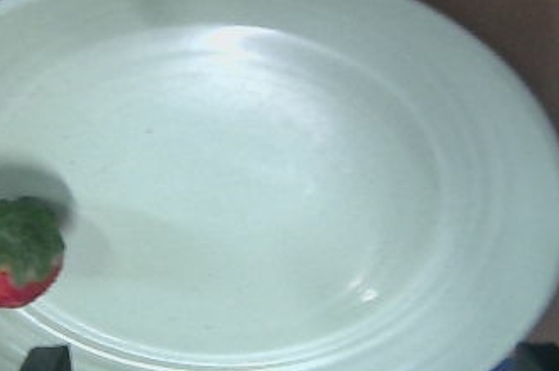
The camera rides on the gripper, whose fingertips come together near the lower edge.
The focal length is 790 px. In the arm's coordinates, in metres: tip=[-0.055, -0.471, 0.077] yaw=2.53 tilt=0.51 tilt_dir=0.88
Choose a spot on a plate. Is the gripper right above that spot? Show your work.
Plate: pixel (309, 189)
Spot straight below the gripper: (289, 137)
Gap right in the picture ~ 0.006 m
Gap up in the picture ~ -0.020 m
Picture right, in the arm's axes = (cos(yaw), sin(yaw)) = (cos(2.53), sin(2.53)) = (-0.819, 0.574)
Picture up, in the arm's axes = (-sin(yaw), cos(yaw)) = (-0.574, -0.819)
Move = gap right * picture right + gap up * picture up = 0.006 * (-0.819, 0.574) + (-0.020) * (-0.574, -0.819) = (0.007, 0.020) m
Target = tip + move = (-0.055, -0.471) + (0.007, 0.020) = (-0.048, -0.451) m
Length of the move = sqrt(0.007**2 + 0.020**2) = 0.021 m
Lined up (within 0.02 m)? 0.021 >= 0.02, so no
